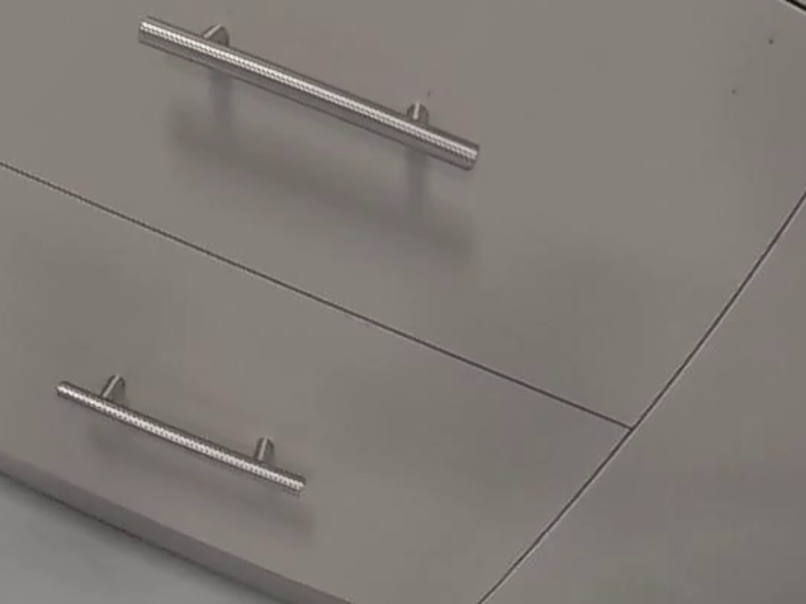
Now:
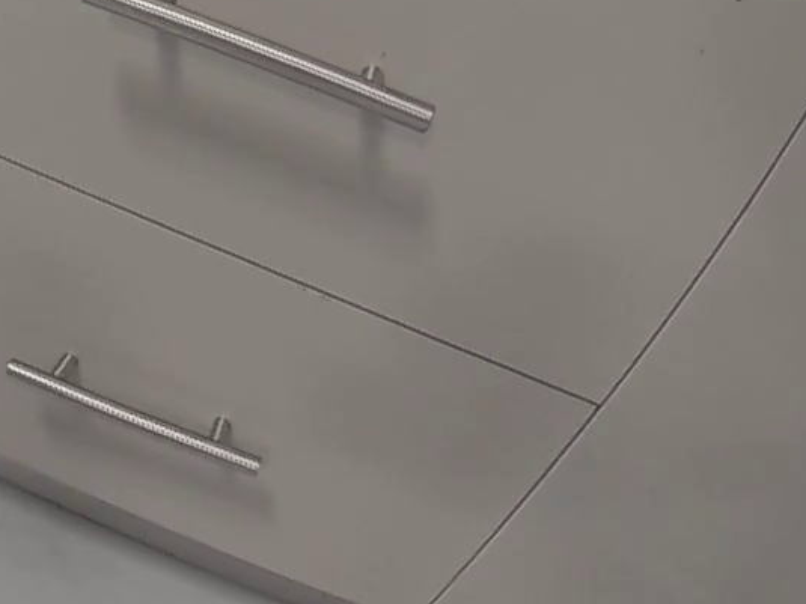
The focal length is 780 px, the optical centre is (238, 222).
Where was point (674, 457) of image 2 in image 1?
[703, 478]
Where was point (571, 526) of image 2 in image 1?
[603, 545]
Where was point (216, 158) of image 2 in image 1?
[265, 191]
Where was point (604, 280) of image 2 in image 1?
[638, 309]
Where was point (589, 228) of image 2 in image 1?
[625, 259]
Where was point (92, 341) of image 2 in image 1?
[140, 363]
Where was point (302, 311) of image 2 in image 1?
[345, 337]
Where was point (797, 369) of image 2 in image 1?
out of view
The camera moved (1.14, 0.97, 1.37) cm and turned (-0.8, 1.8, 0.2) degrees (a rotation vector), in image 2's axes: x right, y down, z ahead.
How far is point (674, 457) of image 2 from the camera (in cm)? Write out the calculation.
In image 1: (703, 478)
Lens distortion: too large to triangulate
Depth ≈ 38.3 cm
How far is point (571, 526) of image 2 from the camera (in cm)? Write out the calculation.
In image 1: (603, 545)
Lens distortion: too large to triangulate
Depth ≈ 42.2 cm
